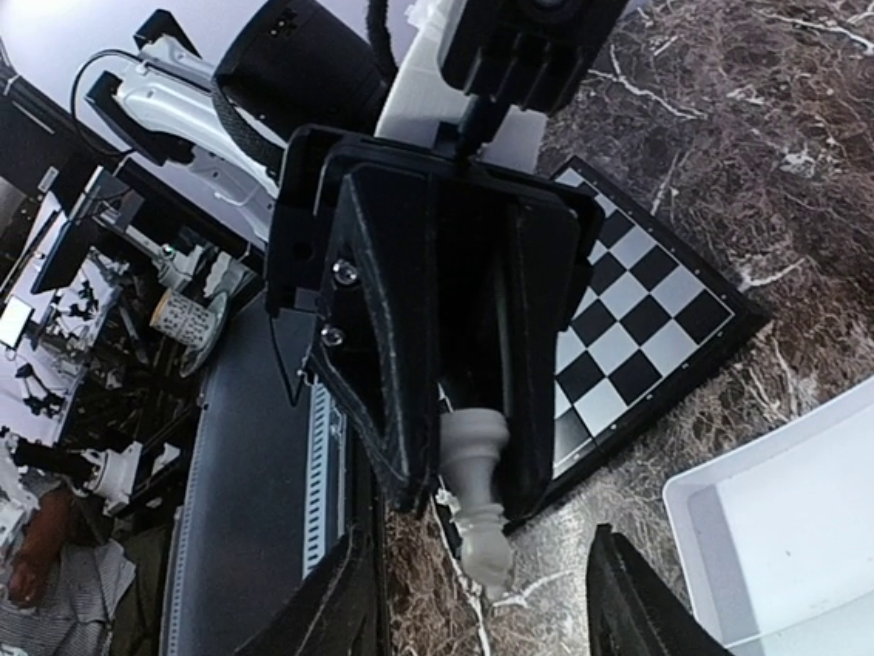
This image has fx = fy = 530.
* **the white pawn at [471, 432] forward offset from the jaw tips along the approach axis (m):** 0.017
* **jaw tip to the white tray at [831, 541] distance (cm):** 24.8
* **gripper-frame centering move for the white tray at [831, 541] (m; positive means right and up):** (0.192, -0.133)
